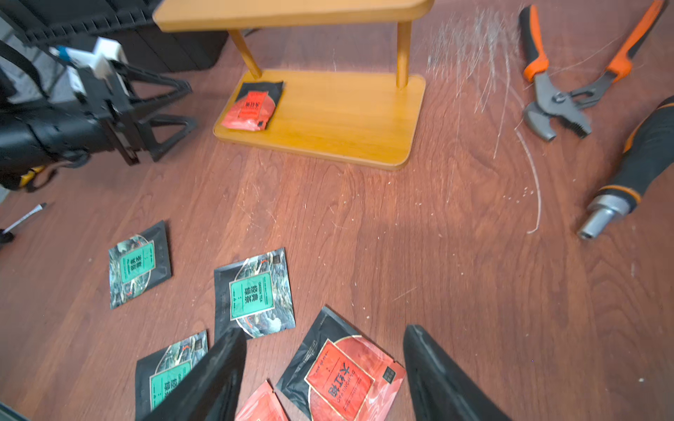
I'd like the distance from the camera to the surface at (155, 199). Round it.
Approx. 35 centimetres
Which is further off, the surface at (524, 119) or the surface at (207, 70)?
The surface at (207, 70)
How far does the camera sit from the surface at (263, 57)? Round it.
Approx. 43 centimetres
